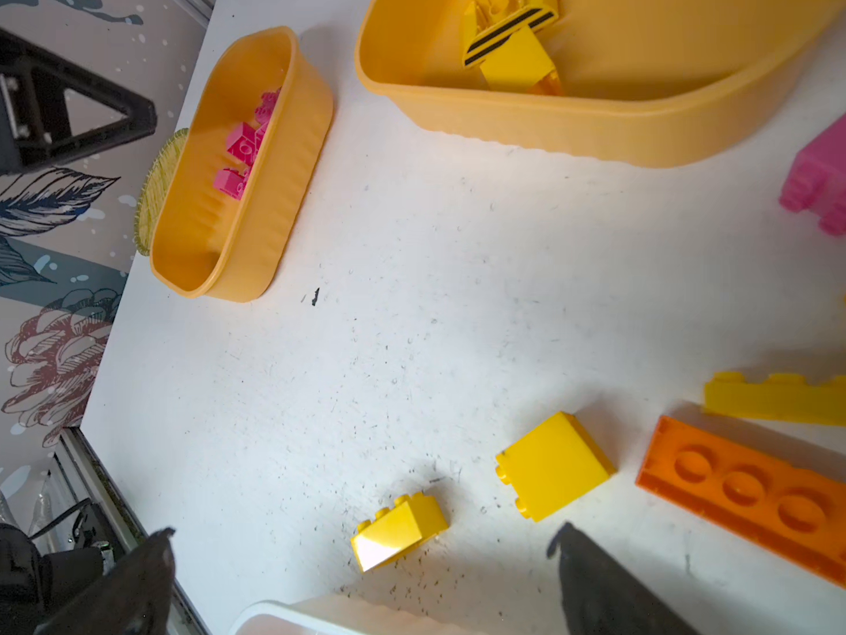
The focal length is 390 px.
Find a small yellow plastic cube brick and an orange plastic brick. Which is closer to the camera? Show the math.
Small yellow plastic cube brick: pixel (555, 465), depth ≈ 17.6 cm
Orange plastic brick: pixel (809, 517), depth ≈ 14.1 cm
Comparison: 14.1 < 17.6
Closer to the camera: orange plastic brick
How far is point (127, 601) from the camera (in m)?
0.076
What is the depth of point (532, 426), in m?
0.214
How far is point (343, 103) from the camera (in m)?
0.375
